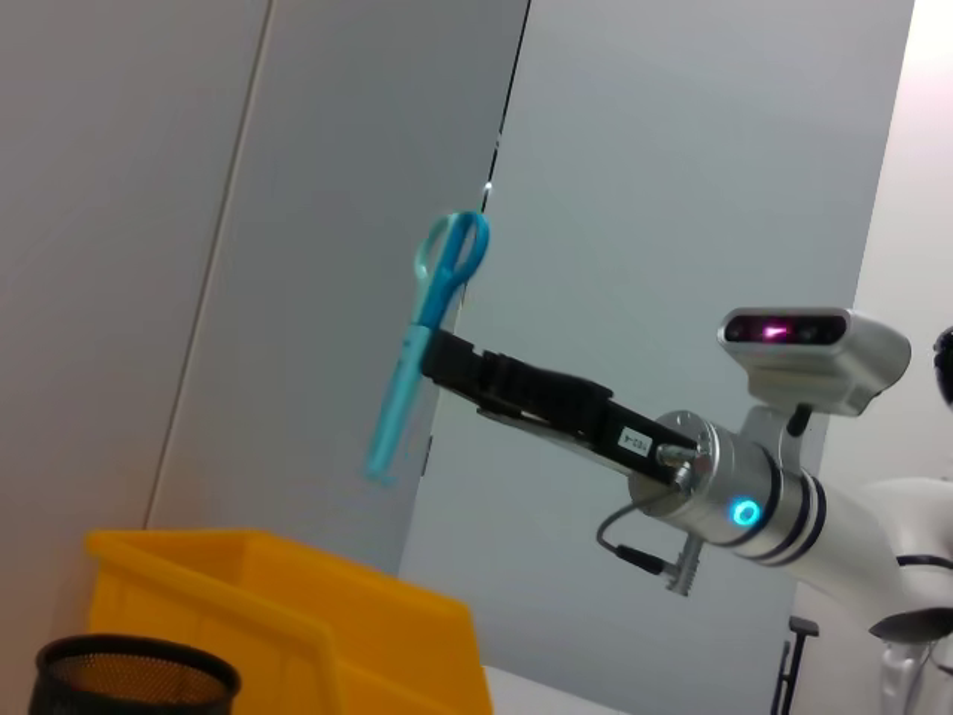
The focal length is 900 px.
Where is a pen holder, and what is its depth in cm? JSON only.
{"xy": [134, 678], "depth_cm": 41.7}
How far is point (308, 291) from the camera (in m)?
0.707
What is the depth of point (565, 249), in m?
0.956
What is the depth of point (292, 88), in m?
0.647
